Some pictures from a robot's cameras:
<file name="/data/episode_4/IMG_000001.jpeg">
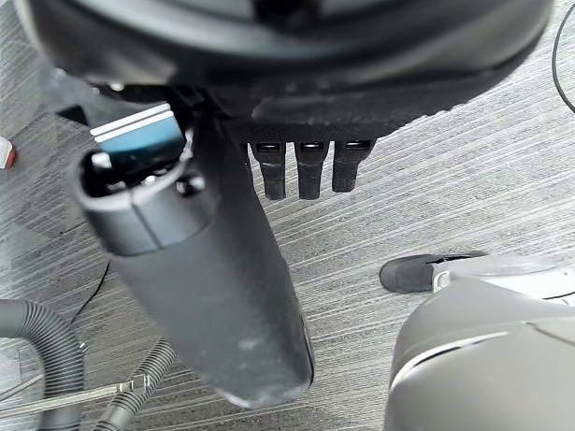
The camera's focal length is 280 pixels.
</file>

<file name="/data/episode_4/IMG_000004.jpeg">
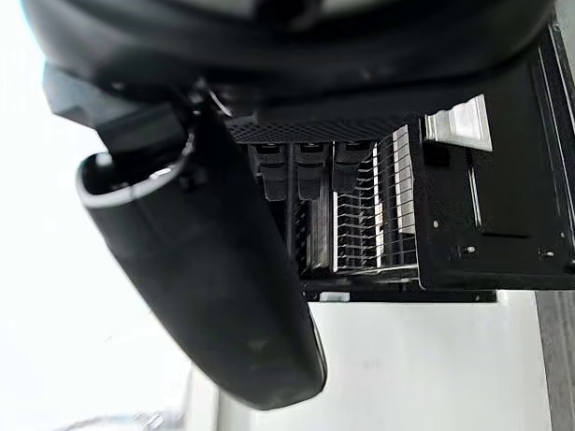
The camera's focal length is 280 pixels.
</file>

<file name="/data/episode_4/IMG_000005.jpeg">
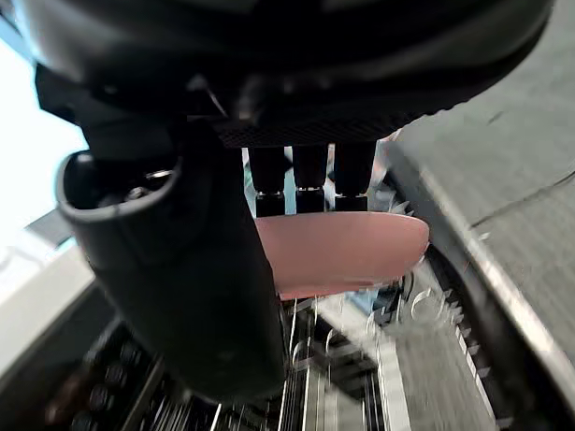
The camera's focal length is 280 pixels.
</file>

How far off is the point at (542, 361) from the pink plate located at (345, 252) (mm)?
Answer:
96mm.
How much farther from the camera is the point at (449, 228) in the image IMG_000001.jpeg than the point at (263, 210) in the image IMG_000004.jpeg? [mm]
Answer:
504mm.
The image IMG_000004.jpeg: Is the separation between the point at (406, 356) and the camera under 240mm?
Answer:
No.
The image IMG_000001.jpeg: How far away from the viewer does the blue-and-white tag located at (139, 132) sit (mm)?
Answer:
55mm.
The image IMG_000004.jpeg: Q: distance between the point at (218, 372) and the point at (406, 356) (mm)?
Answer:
584mm.
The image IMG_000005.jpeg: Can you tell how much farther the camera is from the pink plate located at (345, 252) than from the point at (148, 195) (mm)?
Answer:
53mm.
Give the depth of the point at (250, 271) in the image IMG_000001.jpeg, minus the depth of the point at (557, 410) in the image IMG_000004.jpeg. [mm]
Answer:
-554mm.
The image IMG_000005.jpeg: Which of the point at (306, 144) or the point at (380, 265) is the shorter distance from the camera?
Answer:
The point at (306, 144).
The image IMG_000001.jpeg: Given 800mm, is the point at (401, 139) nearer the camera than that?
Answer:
Yes.
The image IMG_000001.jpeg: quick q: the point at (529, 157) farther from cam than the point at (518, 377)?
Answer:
Yes.
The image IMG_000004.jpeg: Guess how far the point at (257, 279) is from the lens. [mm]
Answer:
60mm.
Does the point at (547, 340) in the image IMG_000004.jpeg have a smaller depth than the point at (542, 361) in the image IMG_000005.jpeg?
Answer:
No.
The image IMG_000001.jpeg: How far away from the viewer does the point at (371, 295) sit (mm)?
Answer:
598mm.
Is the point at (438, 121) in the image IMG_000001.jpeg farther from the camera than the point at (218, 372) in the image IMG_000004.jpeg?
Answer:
Yes.
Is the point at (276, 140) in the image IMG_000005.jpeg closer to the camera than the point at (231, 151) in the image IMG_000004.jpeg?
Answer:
No.
